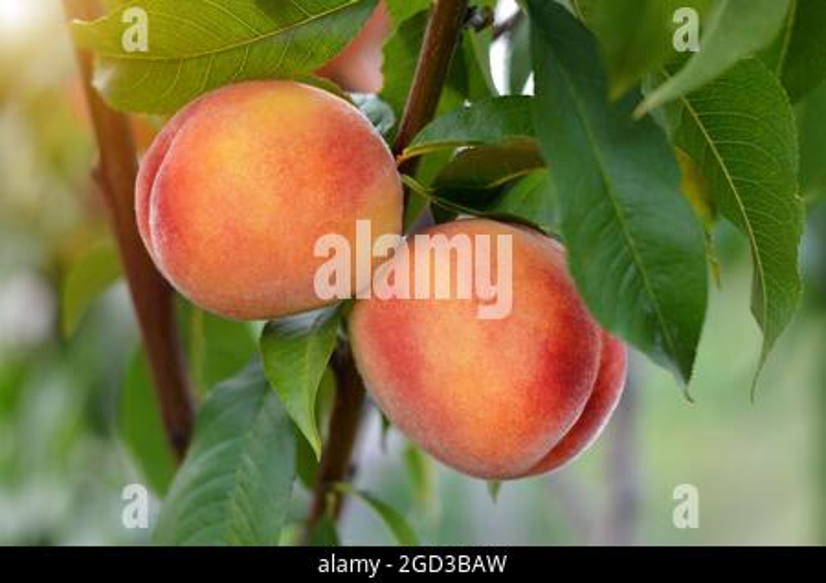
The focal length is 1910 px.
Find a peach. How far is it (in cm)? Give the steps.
Location: (489, 362)
Edge pixels: (353, 314), (613, 402)
Size in the image = √((613 − 353)² + (402 − 314)²) = 274 px
Actual size ≈ 7.4 cm
Depth = focal length × actual size ÷ size in the image = 1910 × 7.4 ÷ 274 = 51.6 cm
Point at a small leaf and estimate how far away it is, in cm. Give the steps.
Location: (751, 180)
Edge pixels: (729, 70), (762, 363)
Size in the image = √((762 − 729)² + (363 − 70)²) = 295 px
Actual size ≈ 8.0 cm
Depth = focal length × actual size ÷ size in the image = 1910 × 8.0 ÷ 295 = 51.8 cm
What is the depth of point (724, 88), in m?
0.52
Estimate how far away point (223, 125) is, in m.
0.51
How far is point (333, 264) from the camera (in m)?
0.51
